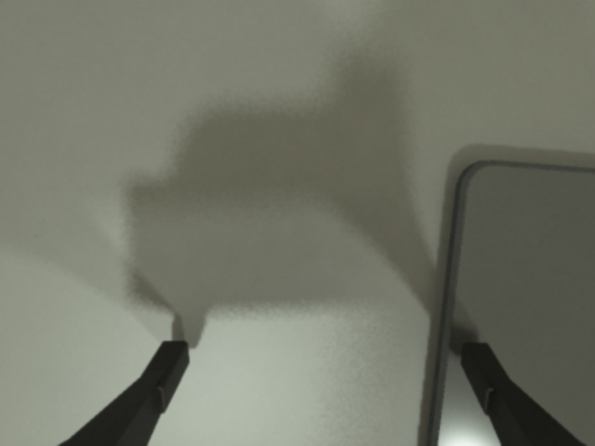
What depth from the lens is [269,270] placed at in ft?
0.52

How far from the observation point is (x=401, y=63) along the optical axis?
0.491 ft

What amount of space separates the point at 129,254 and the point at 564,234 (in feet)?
0.49

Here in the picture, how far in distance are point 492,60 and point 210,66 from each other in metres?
0.10

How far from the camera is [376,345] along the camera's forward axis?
0.533 ft

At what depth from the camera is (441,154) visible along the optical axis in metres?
0.15

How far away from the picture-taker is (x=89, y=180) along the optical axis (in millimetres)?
156

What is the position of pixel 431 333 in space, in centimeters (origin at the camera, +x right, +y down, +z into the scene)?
(5.0, 4.1, 16.2)

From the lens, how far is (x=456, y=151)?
15.3 centimetres

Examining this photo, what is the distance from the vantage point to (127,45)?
151 mm

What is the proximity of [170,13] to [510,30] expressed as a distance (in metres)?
0.11

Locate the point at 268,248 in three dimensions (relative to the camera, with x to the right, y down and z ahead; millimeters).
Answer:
(-10, 9, 159)

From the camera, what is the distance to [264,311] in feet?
0.53

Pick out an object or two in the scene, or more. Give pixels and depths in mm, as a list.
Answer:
- phone (548, 294): 151 mm

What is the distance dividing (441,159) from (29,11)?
0.474 feet
